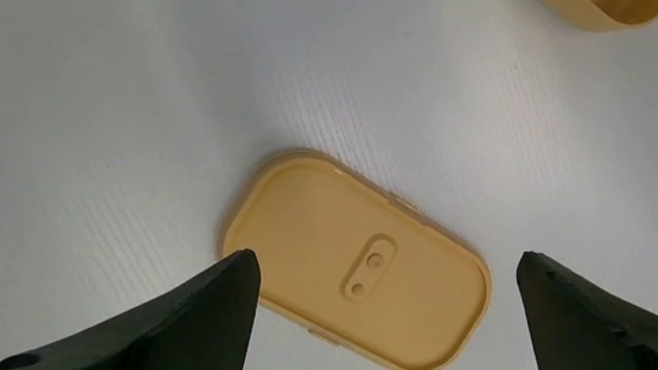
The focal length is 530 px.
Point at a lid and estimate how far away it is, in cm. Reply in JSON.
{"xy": [362, 270], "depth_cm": 34.1}
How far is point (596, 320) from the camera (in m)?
0.10
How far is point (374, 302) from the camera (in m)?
0.35
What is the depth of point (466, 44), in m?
0.34
